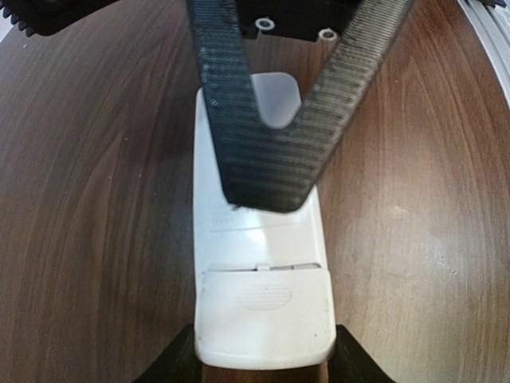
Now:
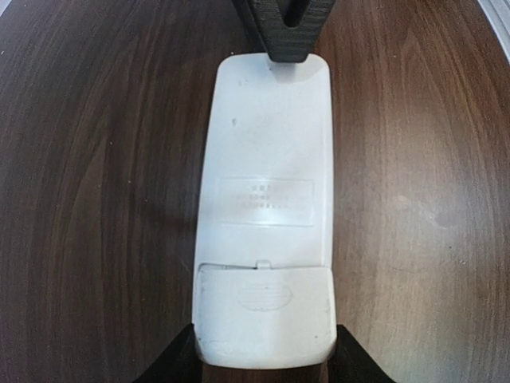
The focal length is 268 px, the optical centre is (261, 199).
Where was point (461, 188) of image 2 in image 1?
[454, 203]
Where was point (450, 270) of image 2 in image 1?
[442, 278]
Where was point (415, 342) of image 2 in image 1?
[407, 348]
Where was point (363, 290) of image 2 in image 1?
[357, 292]
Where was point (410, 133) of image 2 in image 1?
[407, 150]
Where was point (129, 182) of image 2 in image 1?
[140, 175]
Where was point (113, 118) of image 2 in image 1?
[130, 116]
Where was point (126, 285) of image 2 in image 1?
[125, 273]
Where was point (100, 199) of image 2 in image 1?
[109, 189]
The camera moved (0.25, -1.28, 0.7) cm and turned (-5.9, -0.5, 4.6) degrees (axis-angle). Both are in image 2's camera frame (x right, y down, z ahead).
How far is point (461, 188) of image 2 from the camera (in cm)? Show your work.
In image 1: (454, 203)
Lens distortion: too large to triangulate
Depth ≈ 10.9 cm
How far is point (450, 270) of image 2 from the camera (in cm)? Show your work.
In image 1: (442, 278)
Lens distortion: too large to triangulate
Depth ≈ 10.3 cm
